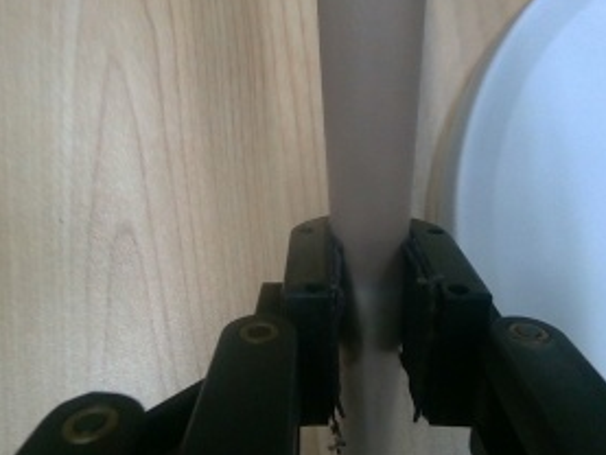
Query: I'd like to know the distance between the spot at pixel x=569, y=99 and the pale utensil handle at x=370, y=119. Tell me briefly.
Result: Roughly 10.3 cm.
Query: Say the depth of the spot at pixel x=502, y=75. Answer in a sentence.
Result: I'd estimate 14.3 cm.
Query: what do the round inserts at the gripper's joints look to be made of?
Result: brass-coloured metal
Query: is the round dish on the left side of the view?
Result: no, it's on the right
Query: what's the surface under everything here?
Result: light wood-grain tabletop
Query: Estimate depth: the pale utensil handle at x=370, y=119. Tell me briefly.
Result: 7.5 cm or so.
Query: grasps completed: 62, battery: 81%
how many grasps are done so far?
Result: 62 grasps have been completed so far.
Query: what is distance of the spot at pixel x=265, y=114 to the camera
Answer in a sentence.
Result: The camera is 14.7 cm from the spot at pixel x=265, y=114.
